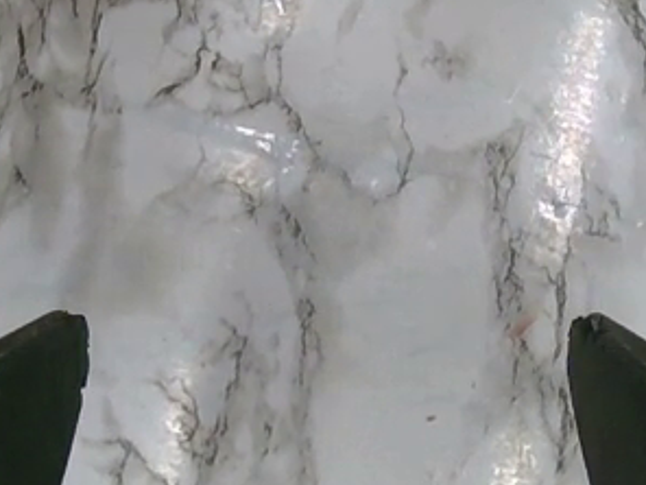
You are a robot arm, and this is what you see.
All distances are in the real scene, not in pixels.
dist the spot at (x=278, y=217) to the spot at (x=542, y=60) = 122 millimeters
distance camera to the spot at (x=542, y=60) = 336 millimeters
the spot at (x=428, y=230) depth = 325 millimeters
